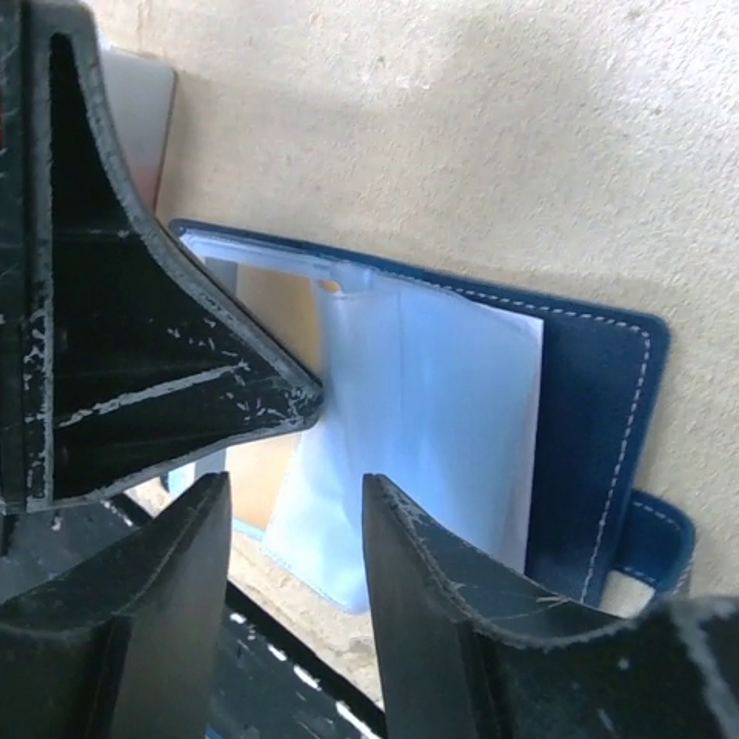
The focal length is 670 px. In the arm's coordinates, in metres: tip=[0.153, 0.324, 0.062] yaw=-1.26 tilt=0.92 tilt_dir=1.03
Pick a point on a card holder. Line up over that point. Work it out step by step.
Card holder: at (604, 530)
Spot straight below the gripper: (395, 456)
Error right in the image ≈ 0.052 m
Error up in the image ≈ -0.009 m
Image right, in the arm's axes = (cos(yaw), sin(yaw)) = (cos(-1.26), sin(-1.26)) = (0.306, -0.952)
Image up, in the arm's axes = (-sin(yaw), cos(yaw)) = (0.952, 0.306)
Move = error right * image right + error up * image up = 0.052 * (0.306, -0.952) + (-0.009) * (0.952, 0.306) = (0.007, -0.052) m
Goal = tip + move = (0.153, 0.324) + (0.007, -0.052) = (0.160, 0.272) m
Distance to move = sqrt(0.007^2 + (-0.052)^2) = 0.052 m
Lined up before the move (within 0.02 m)? 0.052 >= 0.02, so no
